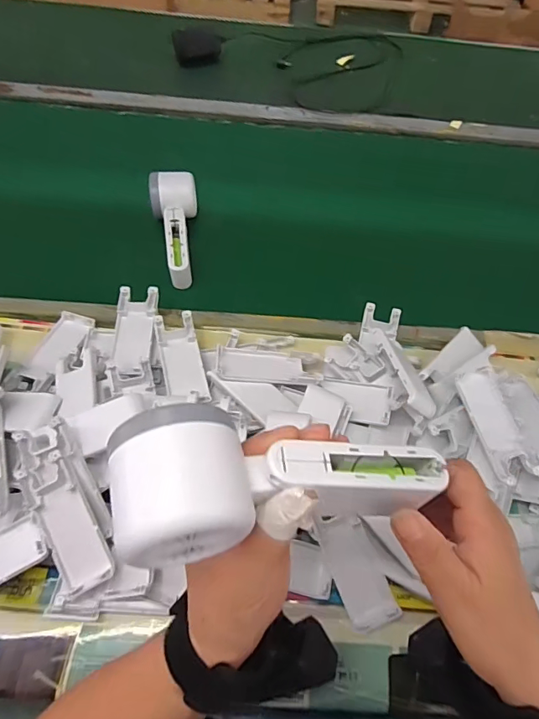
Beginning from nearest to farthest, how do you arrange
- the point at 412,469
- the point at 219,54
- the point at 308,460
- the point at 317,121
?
the point at 308,460 → the point at 412,469 → the point at 317,121 → the point at 219,54

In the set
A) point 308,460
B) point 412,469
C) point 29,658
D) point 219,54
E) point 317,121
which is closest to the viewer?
point 308,460

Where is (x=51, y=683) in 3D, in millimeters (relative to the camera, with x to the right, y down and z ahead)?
(-156, 233, 361)

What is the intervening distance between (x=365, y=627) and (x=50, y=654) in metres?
0.237

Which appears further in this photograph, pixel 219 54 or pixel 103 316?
pixel 219 54

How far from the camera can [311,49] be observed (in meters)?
0.861

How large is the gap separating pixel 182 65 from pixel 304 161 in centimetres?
29.7

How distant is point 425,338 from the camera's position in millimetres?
528

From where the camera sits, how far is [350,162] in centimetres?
78.3

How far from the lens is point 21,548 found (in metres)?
0.387

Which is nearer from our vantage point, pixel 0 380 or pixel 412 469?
pixel 412 469

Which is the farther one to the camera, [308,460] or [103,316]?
[103,316]

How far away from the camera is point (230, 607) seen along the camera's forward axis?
24.0 centimetres

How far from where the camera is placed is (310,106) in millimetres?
794

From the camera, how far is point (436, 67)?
873 mm

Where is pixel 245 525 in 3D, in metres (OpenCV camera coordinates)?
(-0.010, 0.072, 0.210)

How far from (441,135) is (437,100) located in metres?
0.210

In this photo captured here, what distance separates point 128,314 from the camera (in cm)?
50.9

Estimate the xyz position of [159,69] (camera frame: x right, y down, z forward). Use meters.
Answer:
(-0.197, -0.531, 0.849)

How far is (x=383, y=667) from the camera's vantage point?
14.12 inches

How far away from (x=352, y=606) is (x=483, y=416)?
196mm

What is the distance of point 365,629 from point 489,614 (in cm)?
15.8

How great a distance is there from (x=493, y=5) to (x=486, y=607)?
2745 mm
